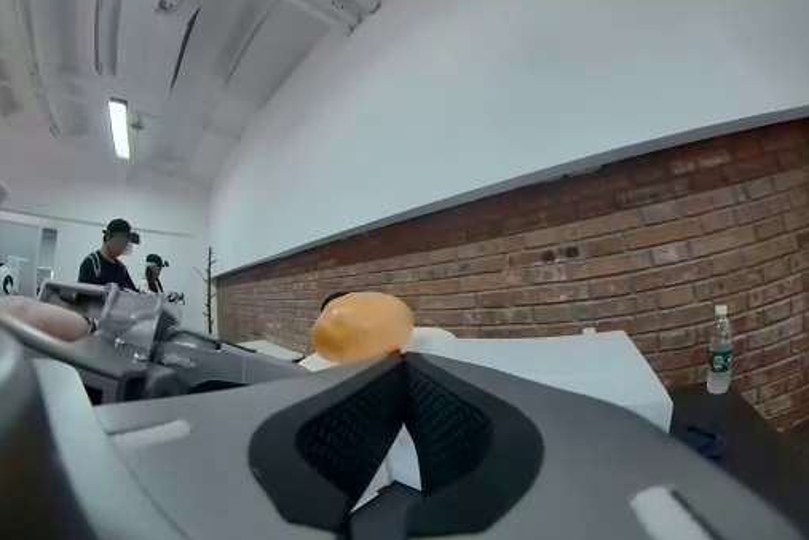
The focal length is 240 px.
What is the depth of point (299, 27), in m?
1.452
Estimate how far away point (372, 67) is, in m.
1.088
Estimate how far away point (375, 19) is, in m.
1.144
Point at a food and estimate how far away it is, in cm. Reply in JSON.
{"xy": [361, 325], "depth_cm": 18.8}
